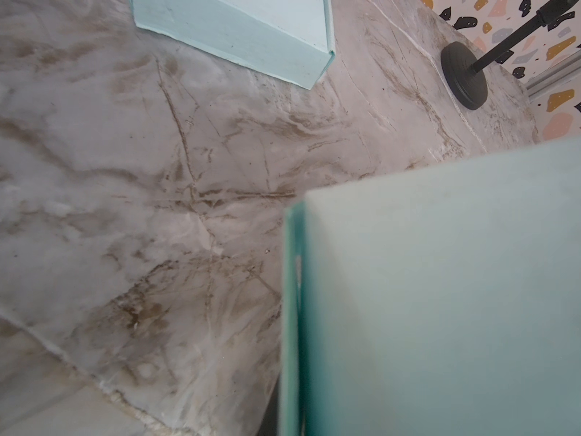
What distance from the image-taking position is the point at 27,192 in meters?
0.14

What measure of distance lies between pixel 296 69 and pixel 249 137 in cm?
7.9

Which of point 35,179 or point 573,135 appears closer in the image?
point 35,179

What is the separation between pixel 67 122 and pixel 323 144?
18.8cm

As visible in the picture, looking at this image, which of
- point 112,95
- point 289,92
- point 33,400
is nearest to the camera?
point 33,400

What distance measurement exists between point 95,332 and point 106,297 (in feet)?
0.06

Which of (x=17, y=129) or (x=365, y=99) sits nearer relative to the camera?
(x=17, y=129)

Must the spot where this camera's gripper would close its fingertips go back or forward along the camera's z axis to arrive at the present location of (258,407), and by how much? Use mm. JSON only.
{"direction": "forward", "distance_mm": 71}

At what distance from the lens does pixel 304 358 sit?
0.06m

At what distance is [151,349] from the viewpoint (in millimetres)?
148

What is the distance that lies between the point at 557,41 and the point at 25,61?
2.891 feet

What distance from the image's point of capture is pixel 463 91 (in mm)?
392

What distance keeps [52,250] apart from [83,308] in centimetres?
3.4

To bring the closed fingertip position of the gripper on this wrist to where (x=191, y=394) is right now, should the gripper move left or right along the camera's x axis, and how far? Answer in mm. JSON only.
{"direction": "left", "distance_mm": 66}

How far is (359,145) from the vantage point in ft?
0.88

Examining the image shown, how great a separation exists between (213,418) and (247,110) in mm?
213

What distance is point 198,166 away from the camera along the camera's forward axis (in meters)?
0.19

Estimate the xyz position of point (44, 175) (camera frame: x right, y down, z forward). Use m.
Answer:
(-0.137, -0.022, 0.149)

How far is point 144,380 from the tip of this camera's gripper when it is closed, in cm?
10.7

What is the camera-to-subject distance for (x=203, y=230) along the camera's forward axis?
0.580 feet

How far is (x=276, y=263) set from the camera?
0.19 m

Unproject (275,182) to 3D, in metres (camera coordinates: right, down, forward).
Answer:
(-0.012, -0.027, 0.211)

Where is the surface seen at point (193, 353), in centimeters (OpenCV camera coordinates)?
(-6.0, 8.0, 15.5)

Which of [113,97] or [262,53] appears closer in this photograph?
[113,97]

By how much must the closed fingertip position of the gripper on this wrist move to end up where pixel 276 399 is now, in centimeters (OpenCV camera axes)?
(-1.5, 6.5, 7.7)

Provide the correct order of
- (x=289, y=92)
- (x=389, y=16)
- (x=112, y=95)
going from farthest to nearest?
(x=389, y=16)
(x=289, y=92)
(x=112, y=95)

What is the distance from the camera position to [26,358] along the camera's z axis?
0.13 meters
